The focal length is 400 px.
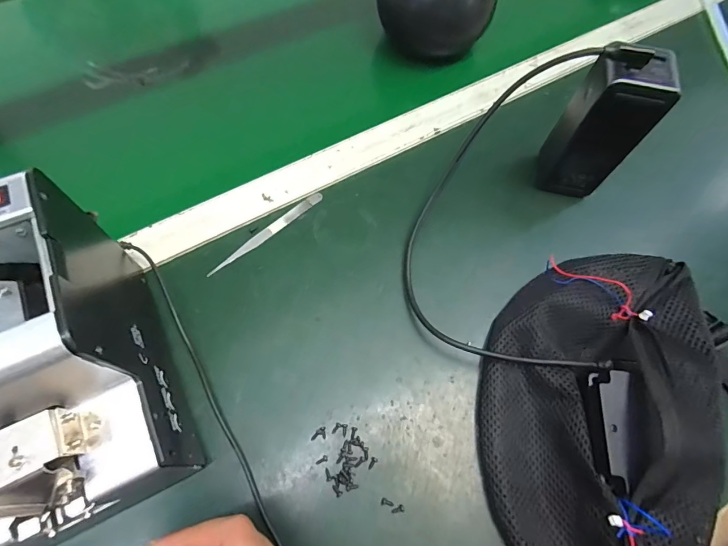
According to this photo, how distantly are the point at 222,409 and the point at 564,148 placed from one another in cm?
36.2

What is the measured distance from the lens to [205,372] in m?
0.319

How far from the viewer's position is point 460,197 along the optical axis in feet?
1.351

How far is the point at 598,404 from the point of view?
284mm

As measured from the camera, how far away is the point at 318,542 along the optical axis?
279 millimetres

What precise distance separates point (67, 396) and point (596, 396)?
34.0 cm

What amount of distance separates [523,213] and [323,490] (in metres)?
0.310

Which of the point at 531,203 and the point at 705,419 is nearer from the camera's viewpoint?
the point at 705,419

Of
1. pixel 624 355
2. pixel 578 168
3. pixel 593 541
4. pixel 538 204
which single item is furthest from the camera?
pixel 538 204

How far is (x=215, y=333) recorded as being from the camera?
0.332 m

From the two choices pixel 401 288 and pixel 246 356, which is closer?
pixel 246 356

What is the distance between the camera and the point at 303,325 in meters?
0.344

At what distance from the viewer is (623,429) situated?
27.4 cm

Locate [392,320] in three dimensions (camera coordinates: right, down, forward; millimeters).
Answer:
(25, 41, 350)

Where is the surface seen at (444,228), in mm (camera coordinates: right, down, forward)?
(79, -44, 397)

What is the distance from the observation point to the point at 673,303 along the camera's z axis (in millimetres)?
314

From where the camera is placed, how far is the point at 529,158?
0.431m

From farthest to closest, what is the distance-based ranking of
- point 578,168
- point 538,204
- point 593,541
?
point 538,204 → point 578,168 → point 593,541

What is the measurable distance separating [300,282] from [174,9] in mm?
607

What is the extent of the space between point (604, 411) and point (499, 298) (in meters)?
0.118

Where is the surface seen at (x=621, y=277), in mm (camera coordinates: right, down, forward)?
(217, 4, 341)

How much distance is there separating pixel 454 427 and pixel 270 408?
5.68 inches

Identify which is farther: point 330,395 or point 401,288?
point 401,288
